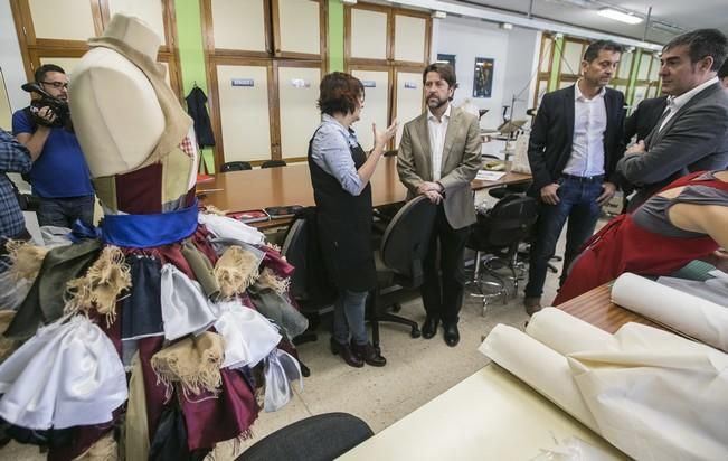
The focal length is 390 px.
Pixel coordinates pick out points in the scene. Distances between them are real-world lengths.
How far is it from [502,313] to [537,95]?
21.5 feet

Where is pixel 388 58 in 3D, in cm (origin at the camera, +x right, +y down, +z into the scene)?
(35, -246, 560)

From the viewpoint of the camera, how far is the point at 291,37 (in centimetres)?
480

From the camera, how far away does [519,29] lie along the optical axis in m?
7.43

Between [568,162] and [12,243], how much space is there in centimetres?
263

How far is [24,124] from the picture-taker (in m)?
2.39

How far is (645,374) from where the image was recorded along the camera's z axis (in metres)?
0.71

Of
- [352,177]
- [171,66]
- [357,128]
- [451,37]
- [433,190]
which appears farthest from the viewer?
[451,37]

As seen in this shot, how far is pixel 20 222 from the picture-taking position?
1.78 metres

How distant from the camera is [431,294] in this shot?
2.47 m

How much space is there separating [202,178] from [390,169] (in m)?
1.57

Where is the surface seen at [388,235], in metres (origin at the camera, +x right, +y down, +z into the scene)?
(0.13, 0.03, 2.00)

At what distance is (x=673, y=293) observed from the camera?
105cm

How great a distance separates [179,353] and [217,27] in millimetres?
4516

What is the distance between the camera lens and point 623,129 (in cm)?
253

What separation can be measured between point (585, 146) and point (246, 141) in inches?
150

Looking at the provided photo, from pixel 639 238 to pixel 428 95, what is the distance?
1.27 meters

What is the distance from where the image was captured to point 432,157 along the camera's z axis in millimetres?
2195

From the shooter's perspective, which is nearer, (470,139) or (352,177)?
(352,177)

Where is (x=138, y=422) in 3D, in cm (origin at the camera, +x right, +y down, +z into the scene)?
(-46, 39, 80)

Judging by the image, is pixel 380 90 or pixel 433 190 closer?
pixel 433 190

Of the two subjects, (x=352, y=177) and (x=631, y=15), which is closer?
(x=352, y=177)

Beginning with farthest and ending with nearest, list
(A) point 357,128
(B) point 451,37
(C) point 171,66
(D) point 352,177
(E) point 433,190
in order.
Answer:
1. (B) point 451,37
2. (A) point 357,128
3. (C) point 171,66
4. (E) point 433,190
5. (D) point 352,177
